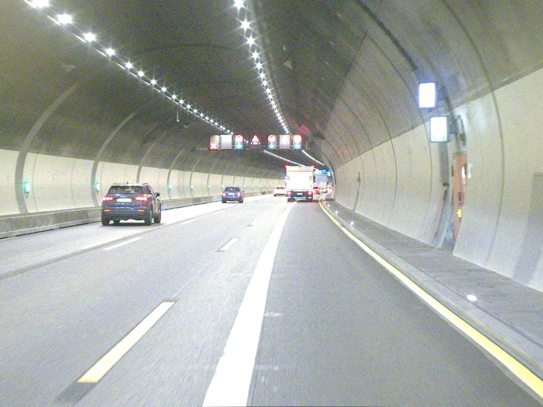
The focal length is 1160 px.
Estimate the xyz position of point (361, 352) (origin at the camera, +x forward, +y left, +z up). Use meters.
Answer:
(10.68, -0.83, -1.36)

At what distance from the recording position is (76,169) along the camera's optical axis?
67326 mm

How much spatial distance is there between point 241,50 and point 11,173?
41.5 feet

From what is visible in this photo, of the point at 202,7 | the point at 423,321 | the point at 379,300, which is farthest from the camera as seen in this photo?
the point at 202,7

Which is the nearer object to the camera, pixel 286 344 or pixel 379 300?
pixel 286 344

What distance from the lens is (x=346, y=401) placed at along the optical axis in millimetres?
8215

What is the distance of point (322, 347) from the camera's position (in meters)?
10.9

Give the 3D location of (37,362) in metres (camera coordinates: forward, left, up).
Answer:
(9.46, 1.89, -1.28)

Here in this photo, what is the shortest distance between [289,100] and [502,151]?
192 ft

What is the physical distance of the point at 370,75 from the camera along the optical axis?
37.0 m

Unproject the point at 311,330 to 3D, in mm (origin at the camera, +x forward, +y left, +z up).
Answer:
(12199, -419, -1324)

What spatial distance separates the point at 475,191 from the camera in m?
23.5

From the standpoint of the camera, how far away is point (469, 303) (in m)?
15.0

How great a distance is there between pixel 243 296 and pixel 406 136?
74.3 ft

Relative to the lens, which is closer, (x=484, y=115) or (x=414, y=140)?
(x=484, y=115)

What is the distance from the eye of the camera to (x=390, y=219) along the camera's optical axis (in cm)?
4331

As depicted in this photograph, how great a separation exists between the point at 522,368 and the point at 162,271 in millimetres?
10104

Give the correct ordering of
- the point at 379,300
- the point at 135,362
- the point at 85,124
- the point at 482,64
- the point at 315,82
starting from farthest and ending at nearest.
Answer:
1. the point at 85,124
2. the point at 315,82
3. the point at 482,64
4. the point at 379,300
5. the point at 135,362

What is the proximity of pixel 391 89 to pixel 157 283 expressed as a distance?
1893cm

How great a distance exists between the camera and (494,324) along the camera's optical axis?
1263cm

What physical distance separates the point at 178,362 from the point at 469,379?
2.39 m

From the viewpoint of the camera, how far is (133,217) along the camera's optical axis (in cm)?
4161

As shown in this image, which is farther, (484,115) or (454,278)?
(484,115)
